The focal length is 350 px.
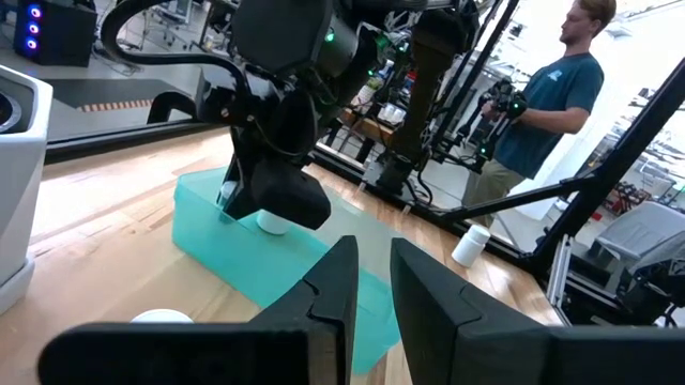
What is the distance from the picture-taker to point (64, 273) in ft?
0.866

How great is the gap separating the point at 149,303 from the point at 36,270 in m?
0.083

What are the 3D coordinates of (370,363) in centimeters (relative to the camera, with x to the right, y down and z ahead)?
(2.2, 14.5, 29.7)

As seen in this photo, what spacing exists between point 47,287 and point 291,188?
19.1 cm

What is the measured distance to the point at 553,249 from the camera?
2.382 feet

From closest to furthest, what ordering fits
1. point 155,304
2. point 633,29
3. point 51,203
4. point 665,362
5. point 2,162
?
1. point 665,362
2. point 2,162
3. point 155,304
4. point 51,203
5. point 633,29

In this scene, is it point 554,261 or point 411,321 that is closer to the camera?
point 411,321

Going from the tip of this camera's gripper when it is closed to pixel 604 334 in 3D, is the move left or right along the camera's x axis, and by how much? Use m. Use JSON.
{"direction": "right", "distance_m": 0.017}

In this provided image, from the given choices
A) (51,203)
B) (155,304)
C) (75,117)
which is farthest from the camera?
(75,117)

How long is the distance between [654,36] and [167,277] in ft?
17.395

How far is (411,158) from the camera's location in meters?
0.718

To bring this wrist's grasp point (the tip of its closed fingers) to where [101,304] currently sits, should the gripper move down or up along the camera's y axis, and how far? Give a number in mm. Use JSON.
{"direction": "down", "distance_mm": 62}

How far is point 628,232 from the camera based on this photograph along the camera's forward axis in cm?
238.0

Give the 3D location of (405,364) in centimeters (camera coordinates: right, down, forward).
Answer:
(5.9, 16.7, 34.0)

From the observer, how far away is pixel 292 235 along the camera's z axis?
1.542 feet

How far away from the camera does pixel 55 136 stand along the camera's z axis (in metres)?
0.393

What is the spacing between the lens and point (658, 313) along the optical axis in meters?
0.728

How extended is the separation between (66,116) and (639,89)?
5.337m

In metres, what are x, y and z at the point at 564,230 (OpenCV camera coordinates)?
(0.456, 0.073, 0.714)

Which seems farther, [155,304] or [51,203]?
[51,203]

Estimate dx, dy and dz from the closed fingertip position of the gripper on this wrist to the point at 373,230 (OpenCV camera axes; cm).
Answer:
(3.0, 3.2, 39.0)

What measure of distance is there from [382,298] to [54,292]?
31.3 centimetres

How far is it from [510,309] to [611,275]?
278.2cm

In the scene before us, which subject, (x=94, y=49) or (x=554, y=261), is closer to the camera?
(x=554, y=261)

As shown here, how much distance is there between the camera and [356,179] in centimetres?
76.8

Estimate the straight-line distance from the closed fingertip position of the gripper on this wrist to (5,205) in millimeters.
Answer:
181

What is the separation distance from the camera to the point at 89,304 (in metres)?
0.251
